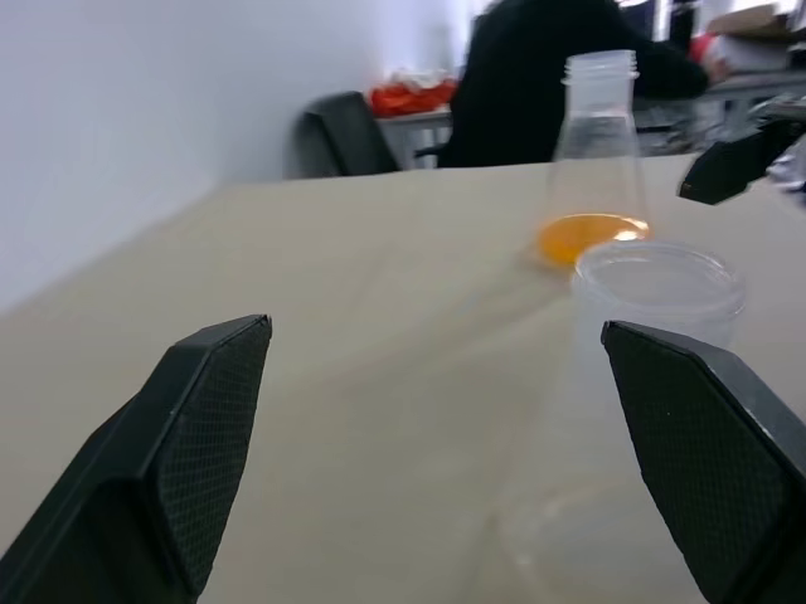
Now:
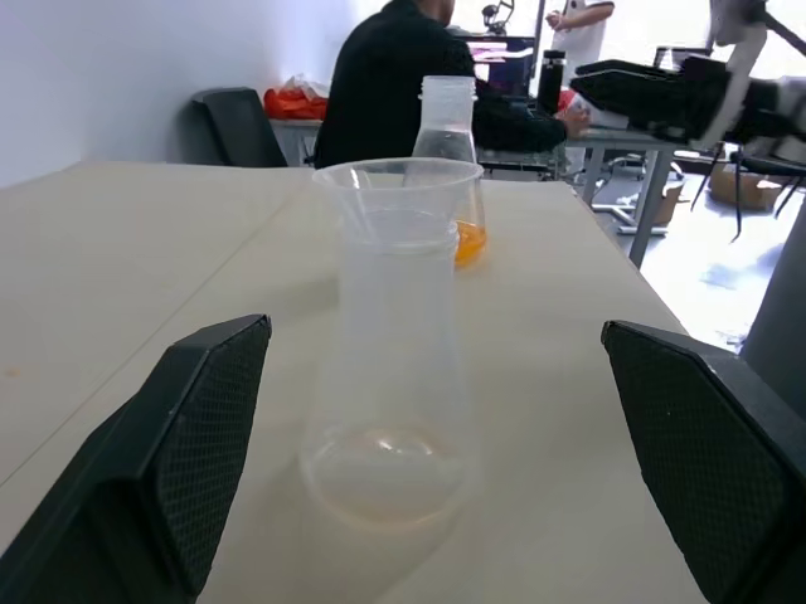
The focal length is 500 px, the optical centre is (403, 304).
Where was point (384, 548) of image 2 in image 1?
out of view
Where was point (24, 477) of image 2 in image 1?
hidden
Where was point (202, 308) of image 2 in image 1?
[348, 338]
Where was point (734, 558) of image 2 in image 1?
on the gripper
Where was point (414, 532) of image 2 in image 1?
out of view
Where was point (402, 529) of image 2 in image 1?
out of view
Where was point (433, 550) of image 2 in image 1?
out of view
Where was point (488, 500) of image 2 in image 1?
hidden
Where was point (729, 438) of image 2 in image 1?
on the gripper
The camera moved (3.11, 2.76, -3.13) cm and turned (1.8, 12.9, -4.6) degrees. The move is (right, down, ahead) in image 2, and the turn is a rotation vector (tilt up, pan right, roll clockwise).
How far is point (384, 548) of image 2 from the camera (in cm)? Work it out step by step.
In image 1: out of view, so can't triangulate
Depth: about 20.9 cm
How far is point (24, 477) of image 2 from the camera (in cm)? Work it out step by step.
In image 1: hidden, so can't triangulate
Depth: about 24.1 cm
